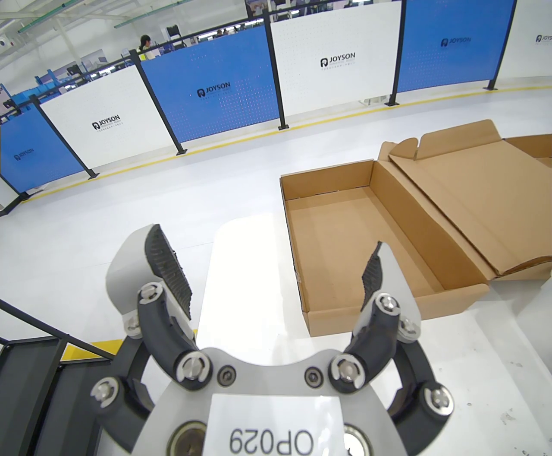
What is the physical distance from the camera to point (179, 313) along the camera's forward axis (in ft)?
0.280

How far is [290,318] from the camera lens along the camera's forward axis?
0.994 ft

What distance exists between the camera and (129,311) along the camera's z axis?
7.9 centimetres

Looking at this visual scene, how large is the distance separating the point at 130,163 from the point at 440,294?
3376 mm

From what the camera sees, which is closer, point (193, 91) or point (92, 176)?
point (193, 91)

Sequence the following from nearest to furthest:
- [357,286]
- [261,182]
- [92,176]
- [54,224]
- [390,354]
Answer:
[390,354] → [357,286] → [261,182] → [54,224] → [92,176]

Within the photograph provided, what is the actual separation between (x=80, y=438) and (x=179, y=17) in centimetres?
470.3

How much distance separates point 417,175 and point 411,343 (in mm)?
408

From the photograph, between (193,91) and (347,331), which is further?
(193,91)

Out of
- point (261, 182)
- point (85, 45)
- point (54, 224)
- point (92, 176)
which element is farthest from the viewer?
point (85, 45)

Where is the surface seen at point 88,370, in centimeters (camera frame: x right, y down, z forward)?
(-77.5, 60.6, 82.5)

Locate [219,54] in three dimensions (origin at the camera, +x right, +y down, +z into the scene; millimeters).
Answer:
(-486, -1812, 2029)

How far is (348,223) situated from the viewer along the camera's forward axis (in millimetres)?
407

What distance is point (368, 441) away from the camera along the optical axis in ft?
0.158

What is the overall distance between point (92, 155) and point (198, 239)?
93.33 inches

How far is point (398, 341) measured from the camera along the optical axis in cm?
8.0

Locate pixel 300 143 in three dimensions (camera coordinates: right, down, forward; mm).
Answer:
(360, -918, 2157)

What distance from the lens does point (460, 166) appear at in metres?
0.390

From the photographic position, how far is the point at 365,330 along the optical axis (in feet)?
0.246

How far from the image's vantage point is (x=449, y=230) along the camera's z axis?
27.8 cm

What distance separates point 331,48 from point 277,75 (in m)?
0.624

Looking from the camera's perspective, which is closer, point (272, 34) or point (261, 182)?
point (261, 182)

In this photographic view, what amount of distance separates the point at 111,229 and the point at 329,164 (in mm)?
2046
